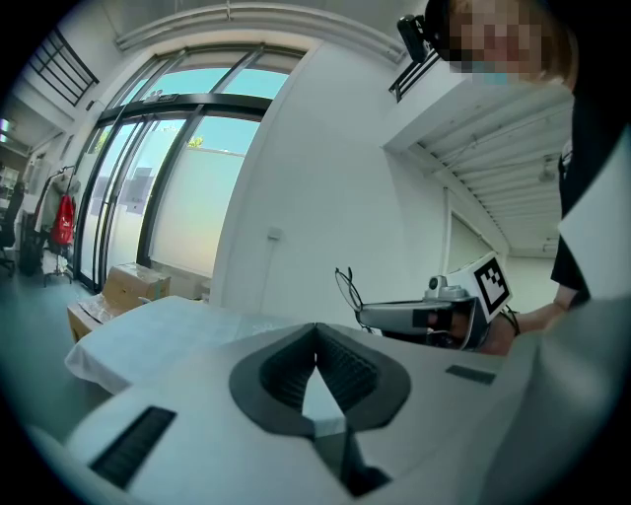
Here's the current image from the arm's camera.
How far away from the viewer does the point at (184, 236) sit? approximately 119.4 cm
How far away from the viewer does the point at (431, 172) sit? approximately 139.7 cm
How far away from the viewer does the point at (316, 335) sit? approximately 10.2 cm
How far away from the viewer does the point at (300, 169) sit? approximately 109.5 cm
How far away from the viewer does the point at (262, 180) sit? approximately 103.2 cm
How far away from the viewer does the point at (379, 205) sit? approximately 126.0 cm
